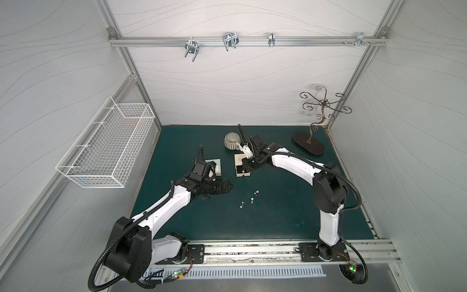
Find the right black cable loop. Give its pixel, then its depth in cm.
(345, 241), 67.3 cm
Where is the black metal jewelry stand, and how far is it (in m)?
(314, 146), 1.126 m
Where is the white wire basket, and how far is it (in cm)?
(107, 152), 69.8 cm
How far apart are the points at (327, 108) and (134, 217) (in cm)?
91.8
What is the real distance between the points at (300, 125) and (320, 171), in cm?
83.8
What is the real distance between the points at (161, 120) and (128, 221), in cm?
90.6
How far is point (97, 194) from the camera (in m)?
0.699
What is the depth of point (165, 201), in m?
0.514
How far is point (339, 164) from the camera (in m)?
1.066
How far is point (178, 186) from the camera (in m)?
0.590
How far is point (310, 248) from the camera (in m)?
0.759
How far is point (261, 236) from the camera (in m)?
0.799
